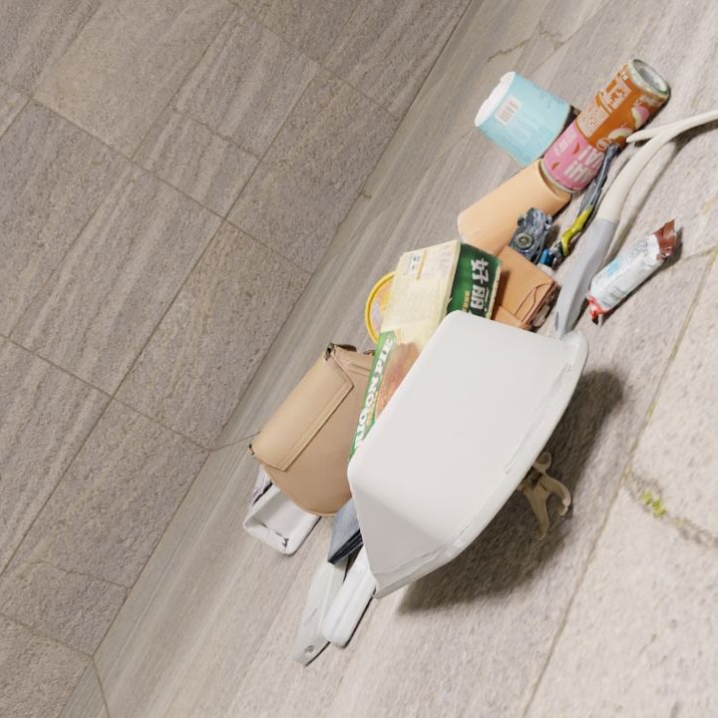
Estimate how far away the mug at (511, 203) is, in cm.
106.6
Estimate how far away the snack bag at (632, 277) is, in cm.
75.1
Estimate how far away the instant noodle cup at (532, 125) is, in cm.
113.3
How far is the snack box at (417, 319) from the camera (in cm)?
92.3
